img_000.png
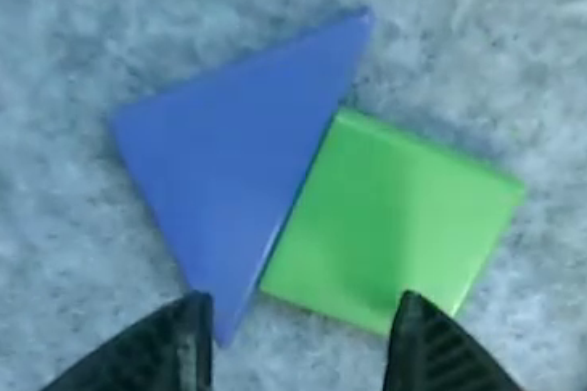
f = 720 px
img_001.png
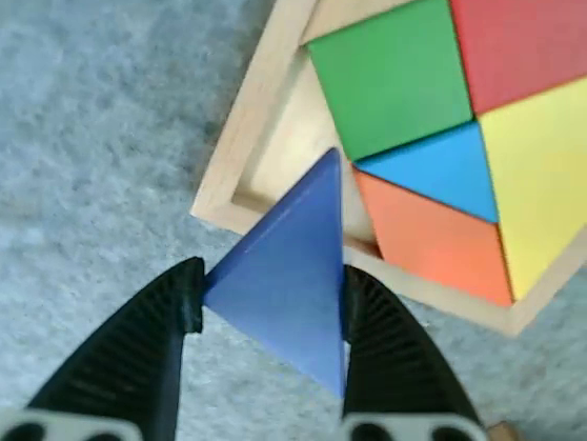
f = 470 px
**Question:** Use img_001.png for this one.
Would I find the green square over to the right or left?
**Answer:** right

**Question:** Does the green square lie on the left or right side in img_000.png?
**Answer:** right

